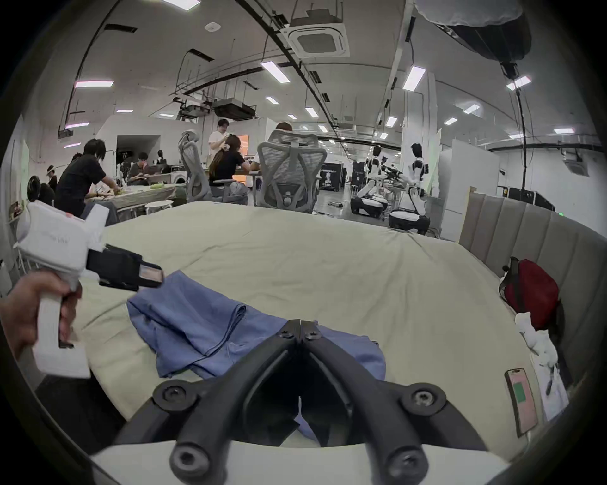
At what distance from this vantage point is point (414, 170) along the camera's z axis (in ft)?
7.637

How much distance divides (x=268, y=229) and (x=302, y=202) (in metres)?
0.809

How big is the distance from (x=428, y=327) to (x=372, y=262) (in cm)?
29.1

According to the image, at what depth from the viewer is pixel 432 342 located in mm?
248

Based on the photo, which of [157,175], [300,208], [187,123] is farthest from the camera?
[187,123]

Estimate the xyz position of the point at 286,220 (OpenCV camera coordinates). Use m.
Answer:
(-0.090, -0.116, 0.934)

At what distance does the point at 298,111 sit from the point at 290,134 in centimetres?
731.1

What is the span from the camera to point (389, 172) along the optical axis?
2.801 metres

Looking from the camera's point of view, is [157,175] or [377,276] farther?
[157,175]

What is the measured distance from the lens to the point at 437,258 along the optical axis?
630 mm

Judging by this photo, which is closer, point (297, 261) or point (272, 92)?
point (297, 261)

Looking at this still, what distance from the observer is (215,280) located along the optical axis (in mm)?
383

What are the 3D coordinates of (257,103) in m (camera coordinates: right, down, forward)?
(-1.974, -6.042, 6.092)

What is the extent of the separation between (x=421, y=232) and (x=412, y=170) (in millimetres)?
1017

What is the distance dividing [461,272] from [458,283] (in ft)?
0.395

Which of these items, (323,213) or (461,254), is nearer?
(461,254)

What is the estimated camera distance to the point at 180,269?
396 mm

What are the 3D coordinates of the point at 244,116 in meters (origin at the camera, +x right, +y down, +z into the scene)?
(-2.416, -5.171, 5.904)

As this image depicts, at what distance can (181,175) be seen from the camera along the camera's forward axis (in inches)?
92.31

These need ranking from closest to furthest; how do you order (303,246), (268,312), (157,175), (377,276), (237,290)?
1. (268,312)
2. (237,290)
3. (377,276)
4. (303,246)
5. (157,175)

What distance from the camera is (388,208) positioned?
369.7 centimetres

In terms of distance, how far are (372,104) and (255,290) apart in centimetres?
863.7

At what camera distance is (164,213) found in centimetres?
92.5
